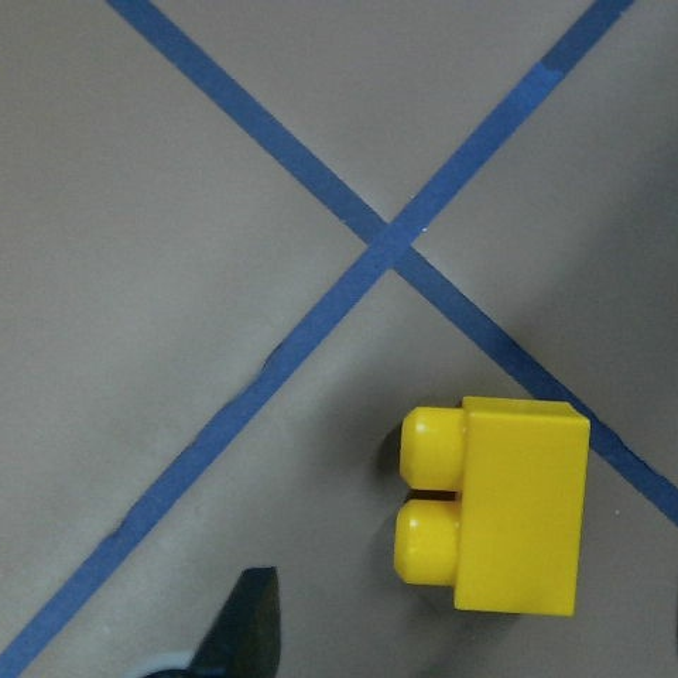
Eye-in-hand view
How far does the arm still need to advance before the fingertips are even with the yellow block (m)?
0.031 meters
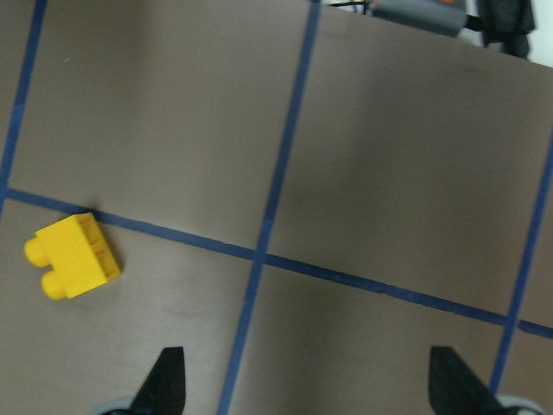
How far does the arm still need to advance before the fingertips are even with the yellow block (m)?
0.192 meters
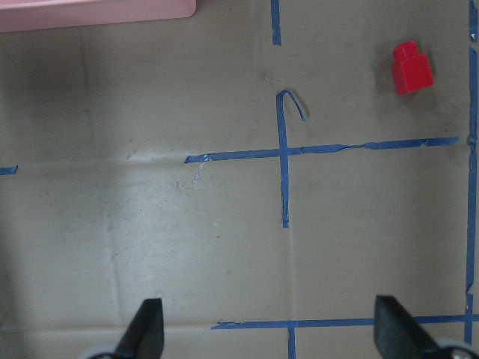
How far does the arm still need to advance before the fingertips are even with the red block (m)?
0.260 meters
